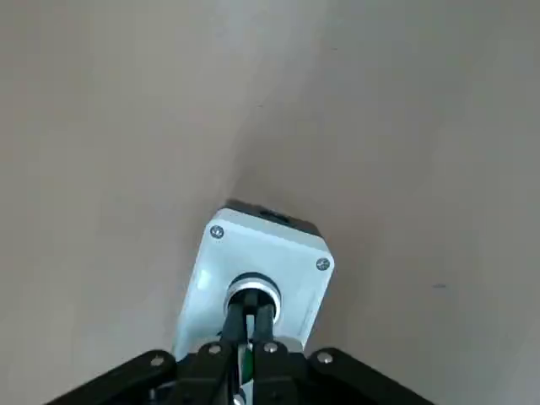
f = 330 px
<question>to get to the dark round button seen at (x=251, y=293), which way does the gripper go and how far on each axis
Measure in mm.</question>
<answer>1 to the left, then 11 up, then 4 forward</answer>
